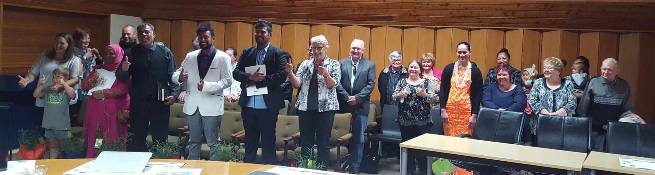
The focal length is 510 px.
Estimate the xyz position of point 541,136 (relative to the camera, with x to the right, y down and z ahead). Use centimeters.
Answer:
(160, 36, 379)

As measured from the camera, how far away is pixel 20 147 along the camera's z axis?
4695 millimetres

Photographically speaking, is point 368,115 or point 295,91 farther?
point 295,91

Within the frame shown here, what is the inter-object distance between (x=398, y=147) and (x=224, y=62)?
202 centimetres

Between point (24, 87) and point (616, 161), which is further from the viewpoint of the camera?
point (24, 87)

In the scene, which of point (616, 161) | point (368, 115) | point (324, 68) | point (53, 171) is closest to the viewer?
point (53, 171)

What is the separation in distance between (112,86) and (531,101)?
3.65m

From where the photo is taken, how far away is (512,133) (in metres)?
3.85

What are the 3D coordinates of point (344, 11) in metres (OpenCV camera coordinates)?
(0.21, -0.99, 6.60)

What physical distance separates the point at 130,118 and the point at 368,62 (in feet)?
7.15

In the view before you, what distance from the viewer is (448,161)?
4.15m

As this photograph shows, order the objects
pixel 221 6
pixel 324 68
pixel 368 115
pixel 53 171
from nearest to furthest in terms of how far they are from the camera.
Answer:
pixel 53 171, pixel 324 68, pixel 368 115, pixel 221 6

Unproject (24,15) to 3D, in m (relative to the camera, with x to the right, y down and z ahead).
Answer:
(-3.33, -0.80, 5.59)

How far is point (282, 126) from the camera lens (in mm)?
4695

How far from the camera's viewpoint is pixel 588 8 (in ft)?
18.7

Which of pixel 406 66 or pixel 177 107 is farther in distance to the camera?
pixel 406 66

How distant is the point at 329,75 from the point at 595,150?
233 cm

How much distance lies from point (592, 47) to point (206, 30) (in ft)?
15.2

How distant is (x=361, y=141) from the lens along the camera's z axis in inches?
185

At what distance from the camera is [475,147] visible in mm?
3322

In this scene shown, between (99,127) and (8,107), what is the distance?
2.69 meters

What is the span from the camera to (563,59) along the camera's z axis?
6.28 metres

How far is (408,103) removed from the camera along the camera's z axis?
4.43 meters
